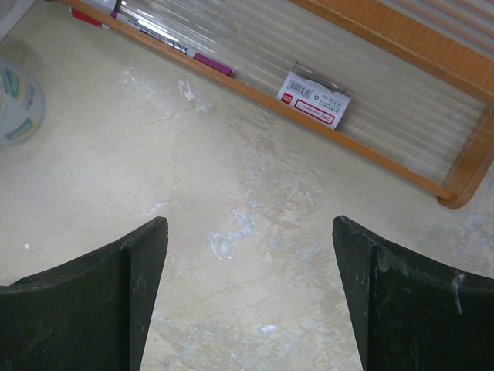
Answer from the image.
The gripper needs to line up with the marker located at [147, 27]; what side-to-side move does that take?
Probably 0.113 meters left.
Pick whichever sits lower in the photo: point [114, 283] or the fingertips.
In the photo, point [114, 283] appears lower than the fingertips.
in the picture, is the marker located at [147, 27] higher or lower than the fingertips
The marker located at [147, 27] is higher in the picture.
